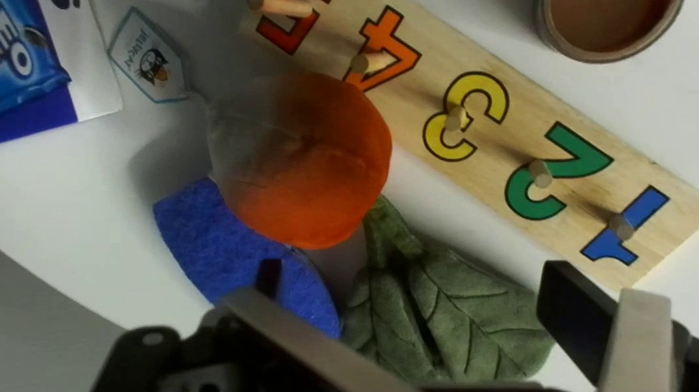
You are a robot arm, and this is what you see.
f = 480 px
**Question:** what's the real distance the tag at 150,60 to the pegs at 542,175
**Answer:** Approx. 20.1 centimeters

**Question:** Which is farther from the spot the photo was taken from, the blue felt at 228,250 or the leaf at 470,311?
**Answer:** The blue felt

